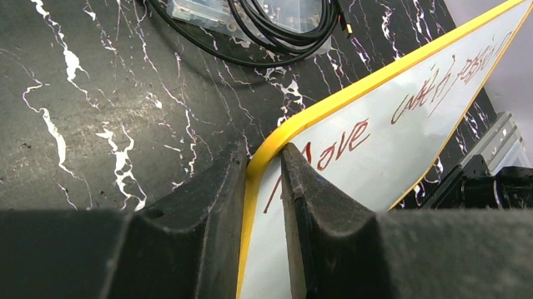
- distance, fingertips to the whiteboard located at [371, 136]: 3.6 inches
